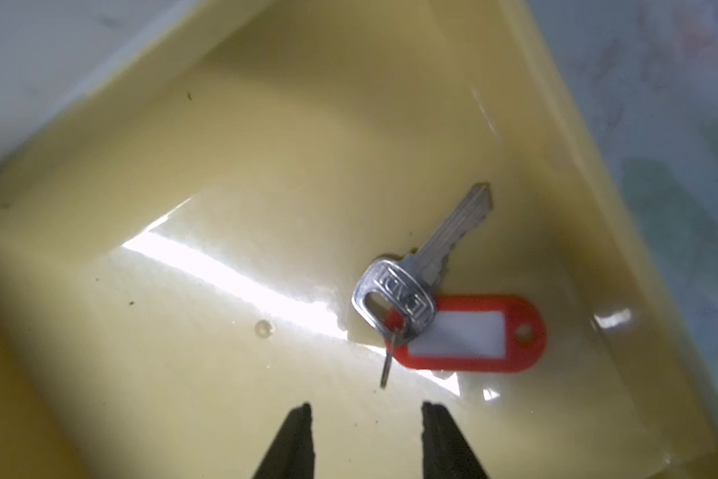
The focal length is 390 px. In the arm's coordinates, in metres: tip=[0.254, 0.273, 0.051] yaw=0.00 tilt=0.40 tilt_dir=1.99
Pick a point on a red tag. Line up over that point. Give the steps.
Red tag: at (485, 335)
Going straight down, the gripper lands at: (377, 349)
Offset right in the image ≈ 0.034 m
Offset up in the image ≈ 0.007 m
Image right, in the arm's axes = (cos(yaw), sin(yaw)) = (cos(0.00), sin(0.00)) = (1.000, 0.000)
Image up, in the arm's axes = (-sin(yaw), cos(yaw)) = (0.000, 1.000)
Move = offset right · image right + offset up · image up = 0.034 · (1.000, 0.000) + 0.007 · (0.000, 1.000) = (0.034, 0.007) m
New position = tip + move = (0.254, 0.273) + (0.034, 0.007) = (0.288, 0.280) m
Distance to move = √(0.034² + 0.007²) = 0.035 m
Lined up to begin with (within 0.02 m)? 0.035 ≥ 0.02, so no
